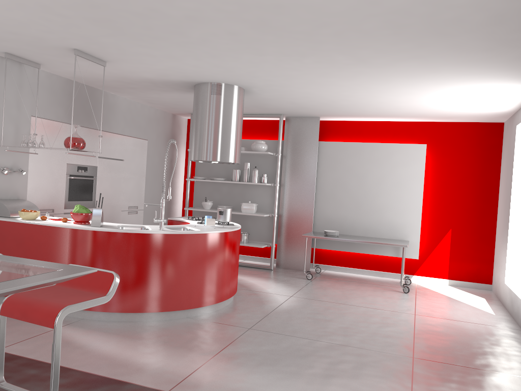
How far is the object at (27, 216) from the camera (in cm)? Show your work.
Opposite edges: (18, 213), (40, 213)
Real span ~ 22.7 cm
Span in the image = 40 - 18 = 22 px
Focal length ~ 450 px
Distance = focal length * real span / span in the image = 450 * 22.7 / 22 = 464.3 cm
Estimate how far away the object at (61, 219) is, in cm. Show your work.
Opposite edges: (48, 219), (70, 219)
Real span ~ 23.8 cm
Span in the image = 70 - 48 = 22 px
Distance = focal length * real span / span in the image = 450 * 23.8 / 22 = 486.8 cm
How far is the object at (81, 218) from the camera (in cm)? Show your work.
Opposite edges: (70, 215), (92, 216)
Real span ~ 21.8 cm
Span in the image = sqrt((92 - 70)**2 + (216 - 215)**2) = 22 px
Distance = focal length * real span / span in the image = 450 * 21.8 / 22 = 445.9 cm
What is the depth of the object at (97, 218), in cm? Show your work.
Opposite edges: (97, 208), (97, 227)
Real span ~ 18.4 cm
Span in the image = 227 - 208 = 19 px
Distance = focal length * real span / span in the image = 450 * 18.4 / 19 = 435.8 cm
